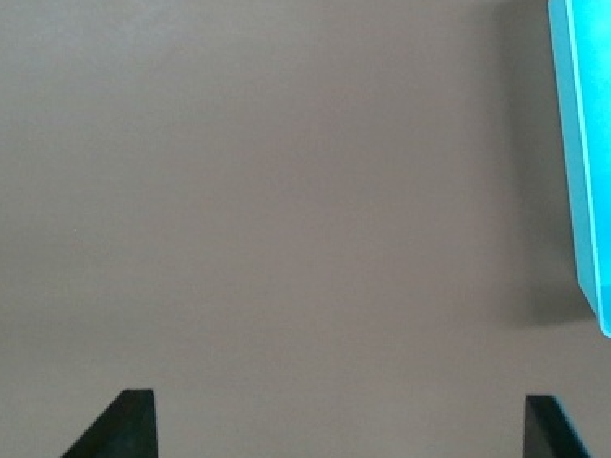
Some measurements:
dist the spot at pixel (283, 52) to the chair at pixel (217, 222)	Not in frame
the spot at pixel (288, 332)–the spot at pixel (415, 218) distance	18.0 centimetres
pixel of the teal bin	(572, 127)
